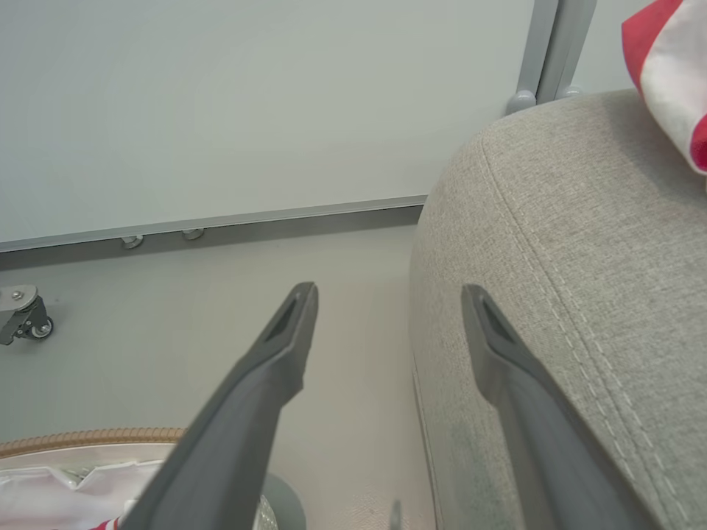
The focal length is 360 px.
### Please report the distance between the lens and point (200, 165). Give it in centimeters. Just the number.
54.5

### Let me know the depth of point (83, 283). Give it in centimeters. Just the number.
65.3

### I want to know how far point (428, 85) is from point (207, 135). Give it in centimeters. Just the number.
31.3

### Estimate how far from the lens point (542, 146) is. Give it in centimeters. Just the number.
20.3

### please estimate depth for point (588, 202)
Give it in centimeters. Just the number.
16.3

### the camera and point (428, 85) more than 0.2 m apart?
Yes

